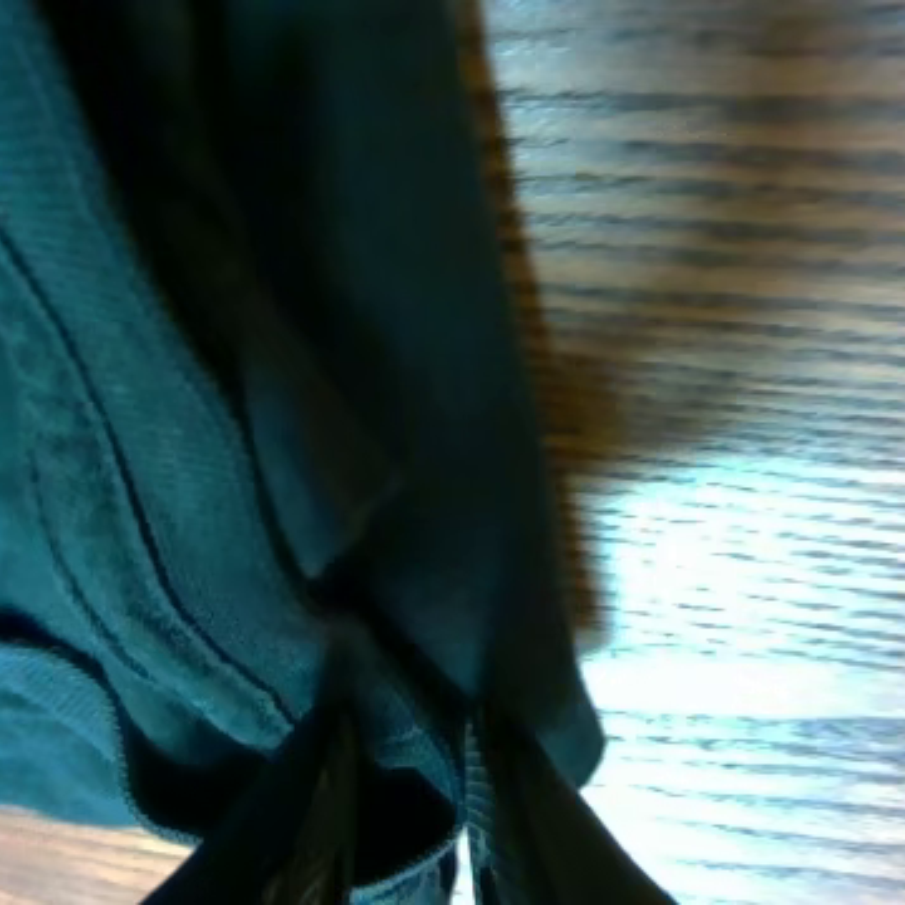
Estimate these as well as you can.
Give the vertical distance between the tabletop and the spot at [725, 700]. 0.0 centimeters
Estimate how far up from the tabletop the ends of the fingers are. 3.2 centimeters
